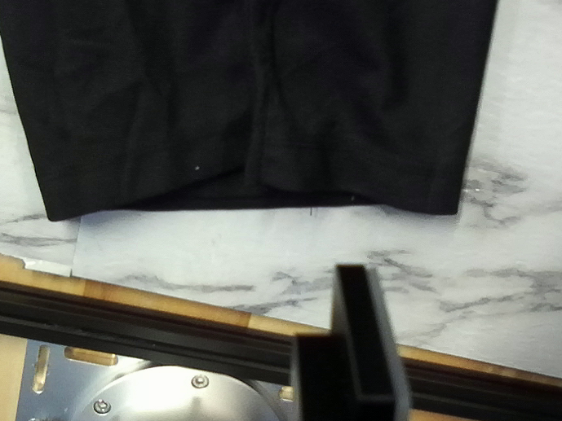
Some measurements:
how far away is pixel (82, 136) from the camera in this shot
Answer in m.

0.39 metres.

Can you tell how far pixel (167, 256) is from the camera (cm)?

43 centimetres.

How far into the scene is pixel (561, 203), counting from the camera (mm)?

432 millimetres.

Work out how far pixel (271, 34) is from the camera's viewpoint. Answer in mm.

384 millimetres.

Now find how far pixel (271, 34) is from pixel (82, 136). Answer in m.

0.10 metres.

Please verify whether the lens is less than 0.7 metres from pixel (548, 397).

Yes.

